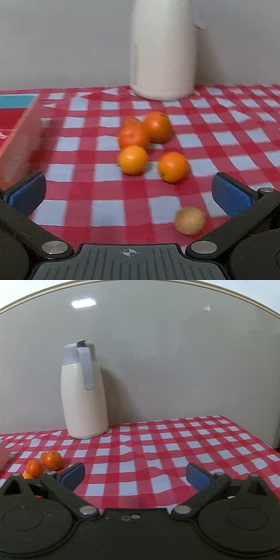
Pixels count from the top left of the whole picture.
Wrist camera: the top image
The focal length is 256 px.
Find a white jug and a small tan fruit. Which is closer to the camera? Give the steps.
White jug: pixel (163, 31), depth ≈ 41.5 cm
Small tan fruit: pixel (190, 220), depth ≈ 18.9 cm
Comparison: 18.9 < 41.5
Closer: small tan fruit
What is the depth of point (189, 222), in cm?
18.9
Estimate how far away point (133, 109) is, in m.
0.434
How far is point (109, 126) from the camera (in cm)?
38.1
